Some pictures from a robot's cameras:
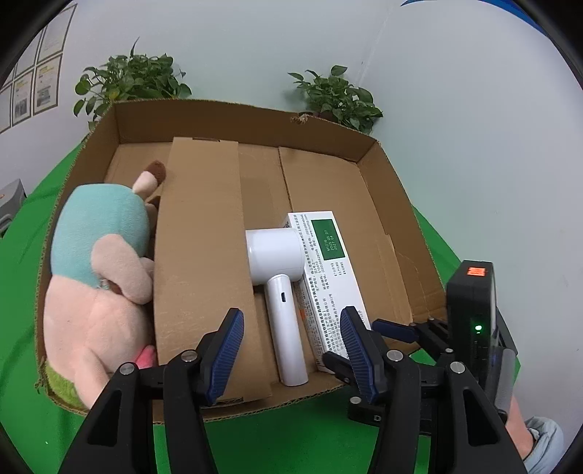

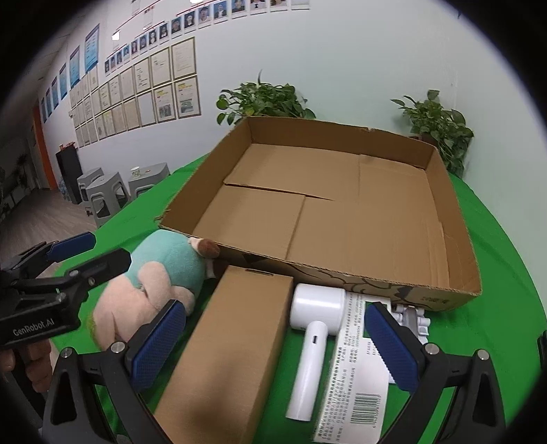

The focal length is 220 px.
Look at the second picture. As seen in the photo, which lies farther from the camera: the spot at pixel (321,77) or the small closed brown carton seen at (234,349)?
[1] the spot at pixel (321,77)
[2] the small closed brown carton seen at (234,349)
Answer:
[1]
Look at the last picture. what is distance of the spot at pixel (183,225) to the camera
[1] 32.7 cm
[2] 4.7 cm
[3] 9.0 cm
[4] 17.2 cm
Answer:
[1]
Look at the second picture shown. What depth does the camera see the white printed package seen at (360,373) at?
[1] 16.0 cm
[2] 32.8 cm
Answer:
[1]
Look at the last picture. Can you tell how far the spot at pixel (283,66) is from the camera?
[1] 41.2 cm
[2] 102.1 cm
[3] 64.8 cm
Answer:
[2]
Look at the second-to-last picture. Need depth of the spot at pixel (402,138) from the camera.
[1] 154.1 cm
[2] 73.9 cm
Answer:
[2]
